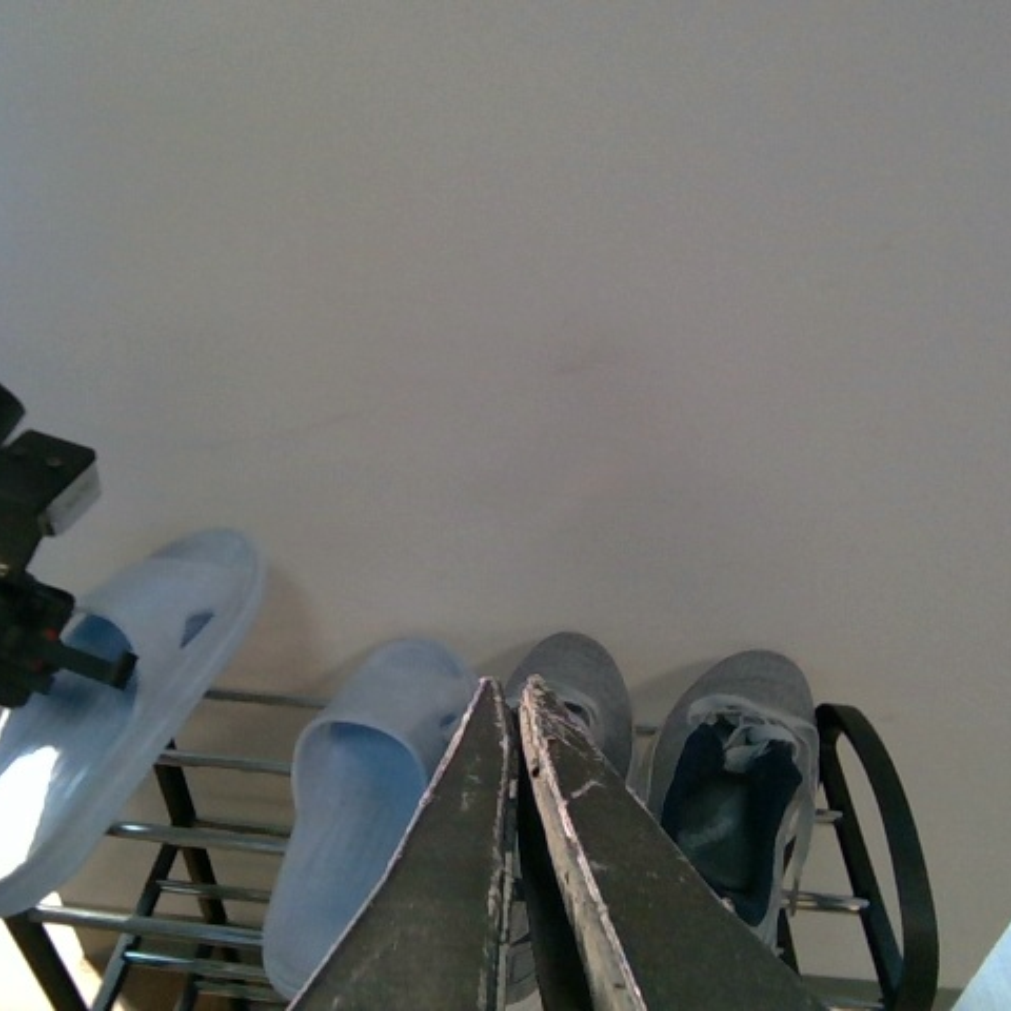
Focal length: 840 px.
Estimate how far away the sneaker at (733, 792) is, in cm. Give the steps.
Actual span ≈ 9.0 cm
Edge pixels: (648, 773), (814, 810)
Span in pixels = √((814 - 648)² + (810 - 773)²) = 170 px
Depth = focal length · actual span / span in pixels = 840 · 9.0 / 170 = 44.5 cm
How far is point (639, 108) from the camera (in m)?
0.403
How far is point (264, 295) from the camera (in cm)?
47.8
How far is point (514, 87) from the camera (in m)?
0.405
